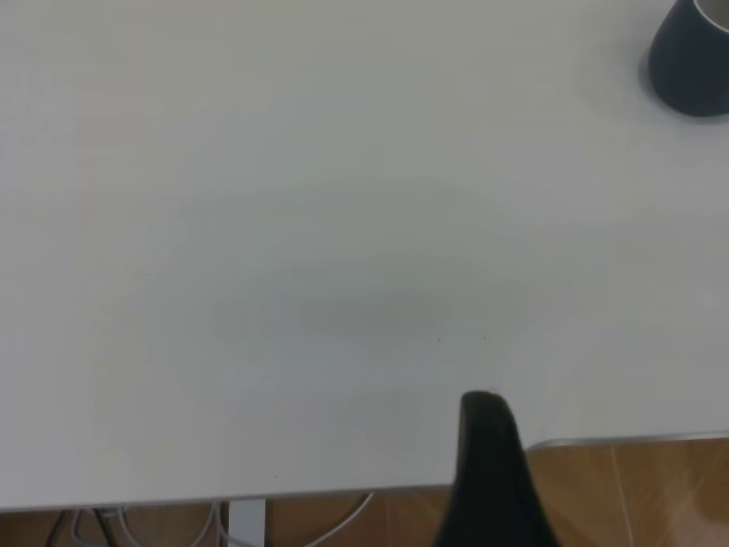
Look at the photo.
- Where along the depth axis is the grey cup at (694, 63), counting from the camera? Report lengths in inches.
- 20.4 inches
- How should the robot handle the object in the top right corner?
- Grip it gently by its sides and keep it upright in case there is something in it.
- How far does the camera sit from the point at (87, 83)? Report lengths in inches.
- 22.9 inches
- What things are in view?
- A white tabletop, a dark cup-like object, a dark gripper finger, some cables and a brown floor.
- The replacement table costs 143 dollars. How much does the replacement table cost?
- 143 dollars
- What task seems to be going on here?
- No clear task can be seen, as the gripper is just over a mostly empty white surface.
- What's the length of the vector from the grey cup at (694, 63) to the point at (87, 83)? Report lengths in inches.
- 18.7 inches
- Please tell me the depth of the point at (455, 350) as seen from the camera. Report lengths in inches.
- 18.9 inches
